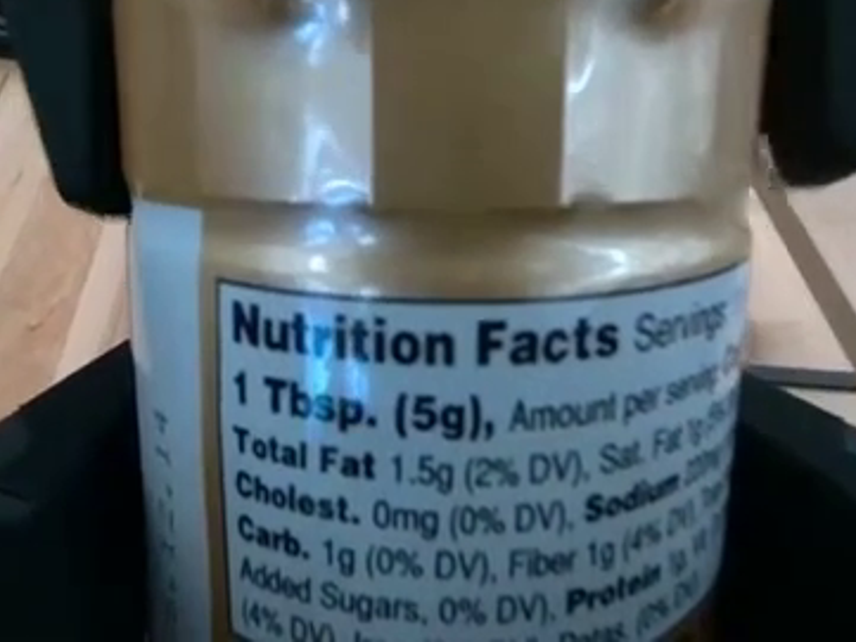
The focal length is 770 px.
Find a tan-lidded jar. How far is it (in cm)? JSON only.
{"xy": [439, 15], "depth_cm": 5.0}
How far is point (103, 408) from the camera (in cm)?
7.5
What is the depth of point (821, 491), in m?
0.065
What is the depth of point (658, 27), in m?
0.052
